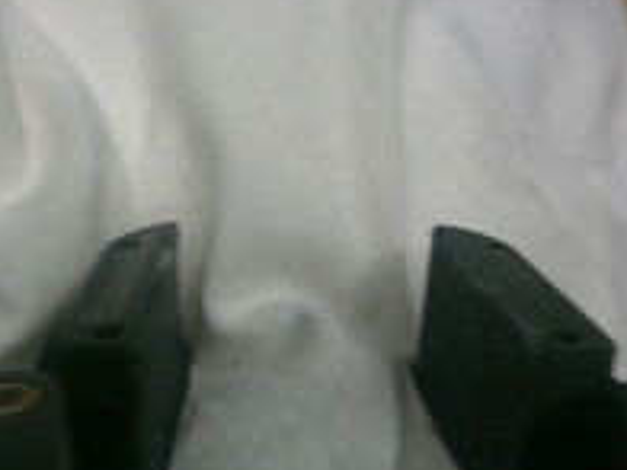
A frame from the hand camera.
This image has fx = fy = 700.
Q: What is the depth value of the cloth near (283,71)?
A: 15.8 centimetres
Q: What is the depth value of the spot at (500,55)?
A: 19.7 centimetres
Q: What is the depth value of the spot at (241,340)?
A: 13.2 centimetres
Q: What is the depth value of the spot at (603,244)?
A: 19.0 centimetres
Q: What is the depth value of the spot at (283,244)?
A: 13.8 centimetres
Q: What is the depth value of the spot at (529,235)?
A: 17.6 centimetres
